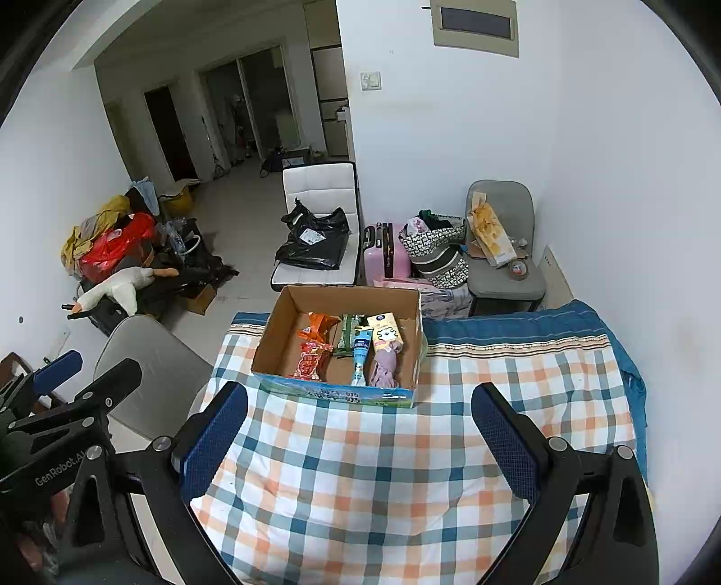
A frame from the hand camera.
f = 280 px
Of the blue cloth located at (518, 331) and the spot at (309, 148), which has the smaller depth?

blue cloth located at (518, 331)

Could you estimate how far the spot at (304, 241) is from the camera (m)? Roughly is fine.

1.37

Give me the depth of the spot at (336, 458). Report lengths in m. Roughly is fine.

0.48

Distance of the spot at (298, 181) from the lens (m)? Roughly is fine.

1.32

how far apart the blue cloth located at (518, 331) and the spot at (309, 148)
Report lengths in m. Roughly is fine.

3.37

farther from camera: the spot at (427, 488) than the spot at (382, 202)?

No.

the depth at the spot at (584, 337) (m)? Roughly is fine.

0.55

